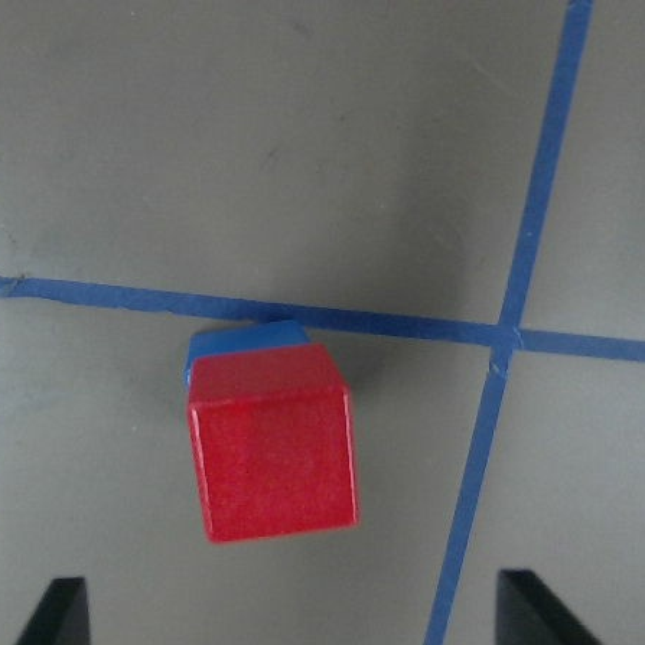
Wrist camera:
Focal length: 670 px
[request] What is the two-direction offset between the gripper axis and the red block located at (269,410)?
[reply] left 0.003 meters; up 0.034 meters
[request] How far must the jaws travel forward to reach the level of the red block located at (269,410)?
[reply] approx. 0.045 meters
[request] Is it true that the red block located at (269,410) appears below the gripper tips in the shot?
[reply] nope
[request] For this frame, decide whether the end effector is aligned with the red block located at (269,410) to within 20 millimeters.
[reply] nope
